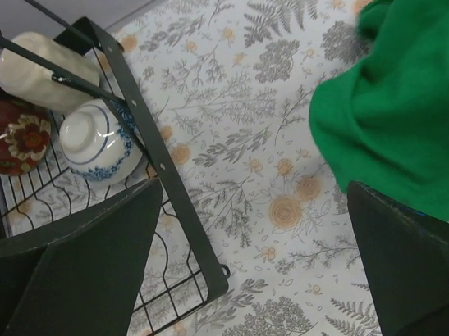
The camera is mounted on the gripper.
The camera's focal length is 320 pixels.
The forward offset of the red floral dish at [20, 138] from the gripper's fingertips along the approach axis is 209 mm.
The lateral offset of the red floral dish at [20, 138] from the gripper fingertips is 326 mm left.
